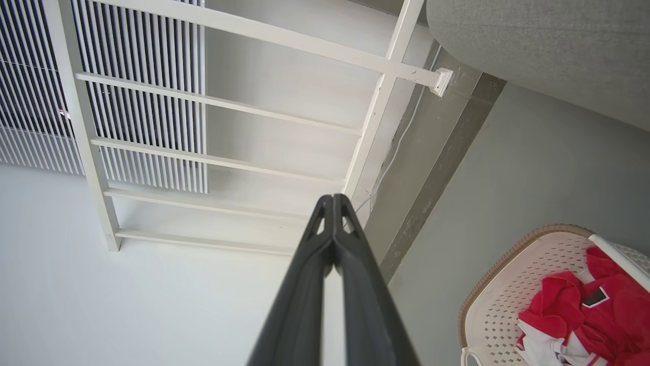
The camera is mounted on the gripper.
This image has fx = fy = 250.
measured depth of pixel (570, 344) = 333 millimetres.
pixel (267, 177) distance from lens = 1134 millimetres.
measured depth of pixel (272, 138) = 1045 millimetres.
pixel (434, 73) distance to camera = 701 millimetres.
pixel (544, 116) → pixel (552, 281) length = 318 millimetres.
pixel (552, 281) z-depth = 373 millimetres.
